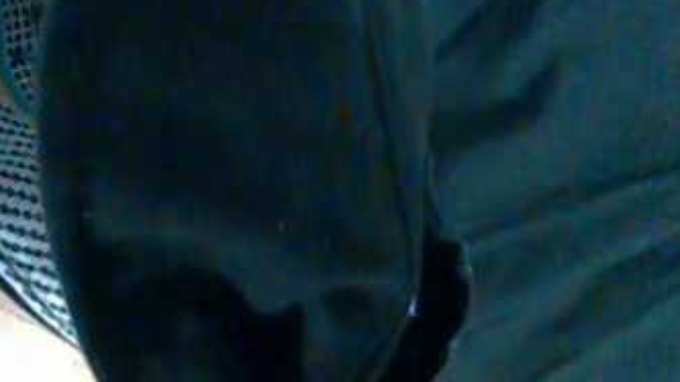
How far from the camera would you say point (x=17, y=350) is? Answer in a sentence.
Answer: The photo places point (x=17, y=350) at a depth of 33.1 centimetres.
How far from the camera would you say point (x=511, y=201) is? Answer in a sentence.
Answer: The photo places point (x=511, y=201) at a depth of 31.3 centimetres.
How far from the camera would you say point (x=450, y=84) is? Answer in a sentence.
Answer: The photo places point (x=450, y=84) at a depth of 30.9 centimetres.
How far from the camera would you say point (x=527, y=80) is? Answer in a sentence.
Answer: The photo places point (x=527, y=80) at a depth of 31.3 centimetres.
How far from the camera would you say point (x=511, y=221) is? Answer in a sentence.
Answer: The photo places point (x=511, y=221) at a depth of 31.3 centimetres.
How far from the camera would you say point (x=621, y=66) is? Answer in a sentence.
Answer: The photo places point (x=621, y=66) at a depth of 31.2 centimetres.
